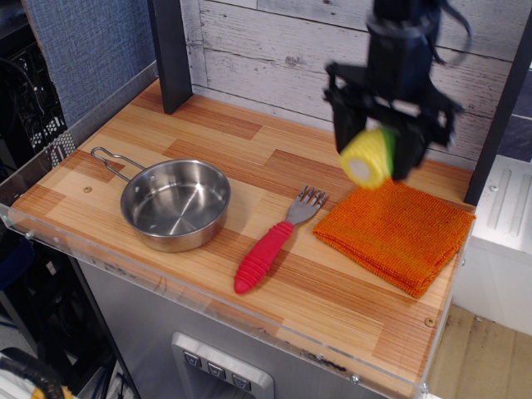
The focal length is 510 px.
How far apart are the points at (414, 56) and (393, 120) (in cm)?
4.8
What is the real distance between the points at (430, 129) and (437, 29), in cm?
6.6
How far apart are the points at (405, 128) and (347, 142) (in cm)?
5.5
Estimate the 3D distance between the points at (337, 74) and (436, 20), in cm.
7.4
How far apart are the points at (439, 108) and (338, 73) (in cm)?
7.8
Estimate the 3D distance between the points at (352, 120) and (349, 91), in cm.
2.2
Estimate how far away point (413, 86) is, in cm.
34.7
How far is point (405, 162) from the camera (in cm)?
35.8
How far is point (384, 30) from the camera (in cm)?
31.1
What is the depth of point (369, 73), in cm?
34.2
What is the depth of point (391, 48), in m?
0.321
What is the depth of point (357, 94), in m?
0.374
